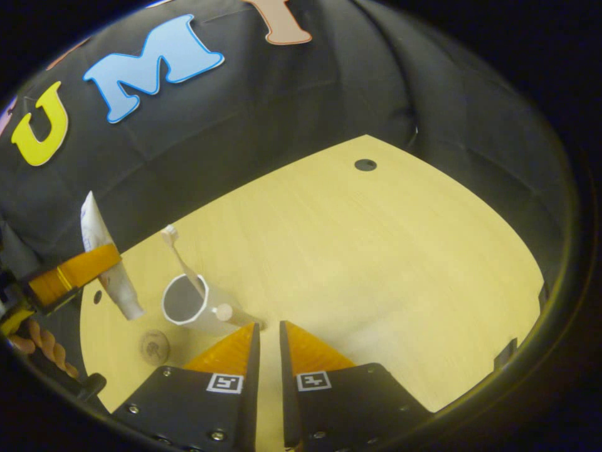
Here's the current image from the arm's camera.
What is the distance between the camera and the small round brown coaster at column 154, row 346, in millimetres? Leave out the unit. 232
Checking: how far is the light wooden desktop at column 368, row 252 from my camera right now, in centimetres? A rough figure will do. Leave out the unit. 31
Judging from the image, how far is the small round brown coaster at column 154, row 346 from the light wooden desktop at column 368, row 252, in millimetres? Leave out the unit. 435
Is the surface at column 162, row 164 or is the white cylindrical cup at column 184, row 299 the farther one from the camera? surface at column 162, row 164
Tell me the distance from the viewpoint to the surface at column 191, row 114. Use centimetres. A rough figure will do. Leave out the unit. 39
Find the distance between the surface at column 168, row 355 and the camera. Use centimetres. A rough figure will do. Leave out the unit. 22
